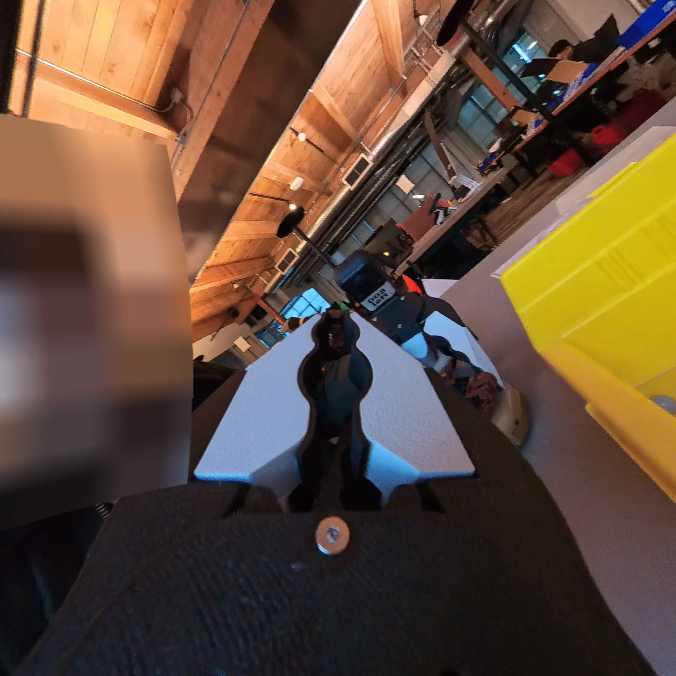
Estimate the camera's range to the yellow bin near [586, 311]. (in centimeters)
Roughly 16.6 centimetres from the viewpoint.
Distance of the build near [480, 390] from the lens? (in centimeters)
I'd say 21.5 centimetres.
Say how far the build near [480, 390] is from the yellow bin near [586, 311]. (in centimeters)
I'd say 8.3 centimetres.
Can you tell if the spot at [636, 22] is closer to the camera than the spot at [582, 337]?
no
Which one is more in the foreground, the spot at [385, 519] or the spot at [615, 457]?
Pretty sure it's the spot at [385, 519].
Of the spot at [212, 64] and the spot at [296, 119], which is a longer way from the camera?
It's the spot at [296, 119].
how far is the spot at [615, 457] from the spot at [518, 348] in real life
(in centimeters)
Best guess: 15.7 centimetres.
